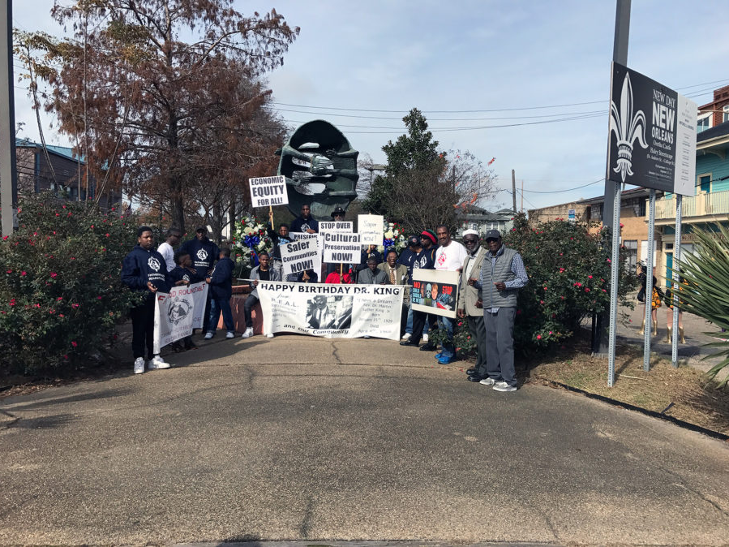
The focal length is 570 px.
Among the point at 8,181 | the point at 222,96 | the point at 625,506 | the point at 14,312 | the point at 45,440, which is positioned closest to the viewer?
the point at 625,506

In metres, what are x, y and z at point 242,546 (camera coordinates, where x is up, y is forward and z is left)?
(-1.55, 3.27, 0.70)

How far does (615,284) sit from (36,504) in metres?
6.32

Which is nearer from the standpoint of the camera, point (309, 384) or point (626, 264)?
point (309, 384)

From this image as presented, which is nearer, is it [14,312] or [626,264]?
[14,312]

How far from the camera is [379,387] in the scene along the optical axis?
6.77 meters

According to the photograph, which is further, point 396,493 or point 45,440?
point 45,440

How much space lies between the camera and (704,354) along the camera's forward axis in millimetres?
9769

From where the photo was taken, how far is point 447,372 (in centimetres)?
793

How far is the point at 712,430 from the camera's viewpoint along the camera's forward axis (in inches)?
220

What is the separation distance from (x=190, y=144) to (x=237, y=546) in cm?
1721

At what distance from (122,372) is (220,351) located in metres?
1.67

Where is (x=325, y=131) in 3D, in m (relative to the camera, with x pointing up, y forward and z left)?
(3.29, 13.36, 0.90)

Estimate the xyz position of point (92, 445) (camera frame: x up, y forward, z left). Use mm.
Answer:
(-1425, 4749, 2246)

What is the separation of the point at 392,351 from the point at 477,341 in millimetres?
2051

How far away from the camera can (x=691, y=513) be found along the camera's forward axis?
379 centimetres

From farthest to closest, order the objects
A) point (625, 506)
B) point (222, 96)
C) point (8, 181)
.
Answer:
point (222, 96), point (8, 181), point (625, 506)

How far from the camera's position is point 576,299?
772 centimetres

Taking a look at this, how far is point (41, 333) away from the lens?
644 cm

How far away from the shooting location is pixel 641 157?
24.8 ft

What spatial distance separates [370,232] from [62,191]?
553 centimetres

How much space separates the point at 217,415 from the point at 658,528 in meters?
3.84

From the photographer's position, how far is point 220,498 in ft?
12.5
